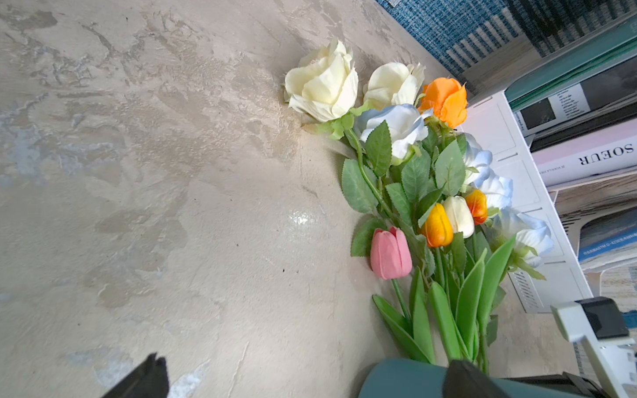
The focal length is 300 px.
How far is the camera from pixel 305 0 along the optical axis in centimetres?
33.4

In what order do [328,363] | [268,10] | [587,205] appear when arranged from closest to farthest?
[328,363], [268,10], [587,205]

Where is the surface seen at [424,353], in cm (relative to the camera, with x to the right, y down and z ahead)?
(9.5, 13.2, 26.8)

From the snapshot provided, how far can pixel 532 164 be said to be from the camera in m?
0.406

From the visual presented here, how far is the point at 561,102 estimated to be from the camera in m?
0.405

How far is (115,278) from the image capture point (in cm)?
15.6

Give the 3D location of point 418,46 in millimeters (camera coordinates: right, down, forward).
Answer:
(158, -227, 483)

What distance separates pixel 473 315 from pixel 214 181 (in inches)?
11.00

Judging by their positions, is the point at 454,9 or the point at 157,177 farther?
the point at 454,9

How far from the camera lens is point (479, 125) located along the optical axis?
1.396ft

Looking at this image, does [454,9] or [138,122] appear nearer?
[138,122]

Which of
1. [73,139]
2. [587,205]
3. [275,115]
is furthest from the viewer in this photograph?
[587,205]

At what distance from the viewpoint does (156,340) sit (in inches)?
6.31

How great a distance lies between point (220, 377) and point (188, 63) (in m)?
0.203

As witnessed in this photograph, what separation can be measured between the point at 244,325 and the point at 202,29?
213mm

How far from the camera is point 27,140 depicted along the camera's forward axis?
149mm

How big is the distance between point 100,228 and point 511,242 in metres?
0.411

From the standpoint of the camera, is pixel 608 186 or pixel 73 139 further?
pixel 608 186

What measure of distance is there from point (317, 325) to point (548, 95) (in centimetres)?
40.1

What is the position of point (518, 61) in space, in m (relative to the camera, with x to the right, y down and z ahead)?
(0.370, -0.238, 0.567)

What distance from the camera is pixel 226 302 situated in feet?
0.623

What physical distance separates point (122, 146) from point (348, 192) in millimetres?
183

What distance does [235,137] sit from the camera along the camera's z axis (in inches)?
8.91
